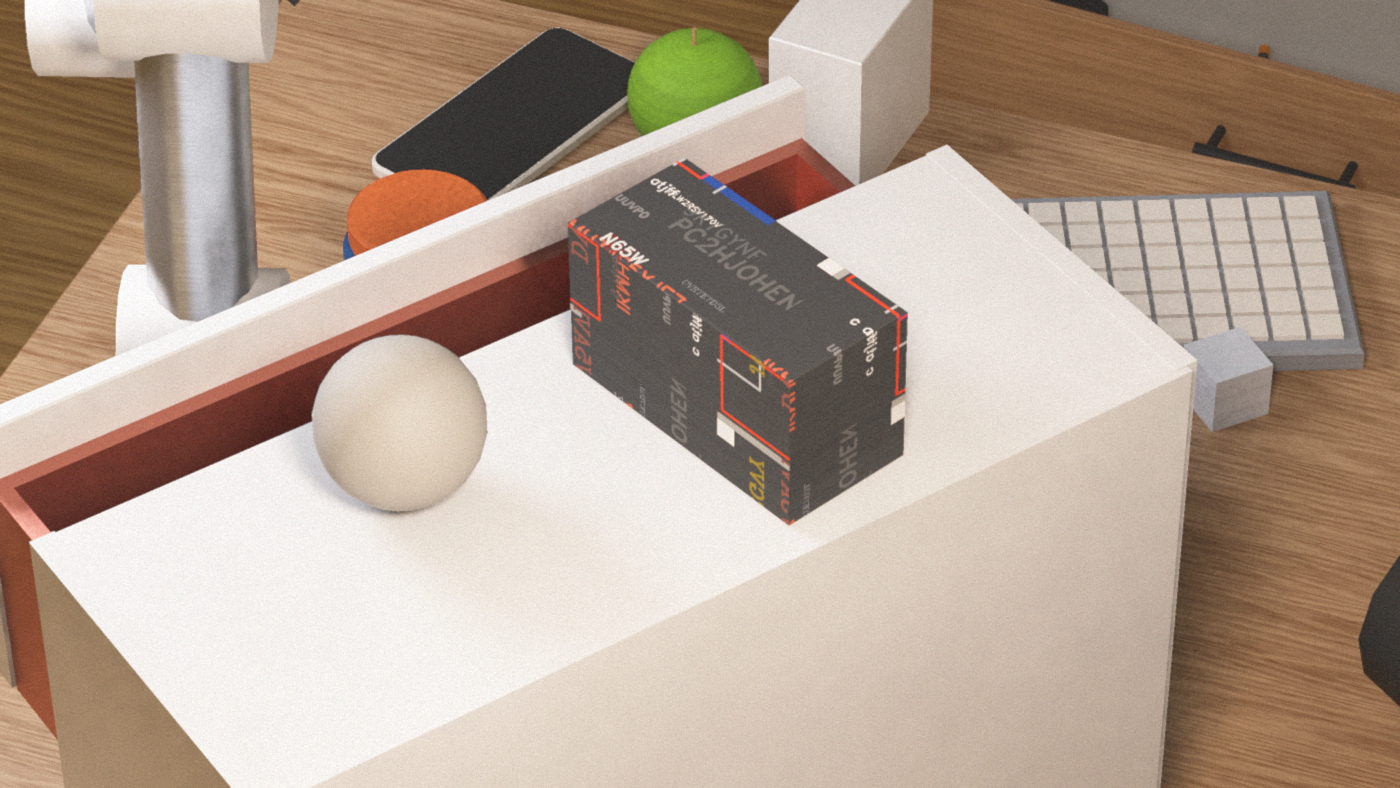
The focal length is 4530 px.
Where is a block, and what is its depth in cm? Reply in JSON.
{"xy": [1230, 379], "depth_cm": 222.7}
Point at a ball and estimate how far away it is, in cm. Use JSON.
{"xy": [399, 423], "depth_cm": 168.9}
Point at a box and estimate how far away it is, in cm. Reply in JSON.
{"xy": [738, 339], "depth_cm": 169.5}
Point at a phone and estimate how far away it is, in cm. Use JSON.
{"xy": [517, 115], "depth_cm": 242.8}
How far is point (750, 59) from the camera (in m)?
2.391
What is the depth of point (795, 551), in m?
1.716
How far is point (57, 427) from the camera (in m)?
1.811
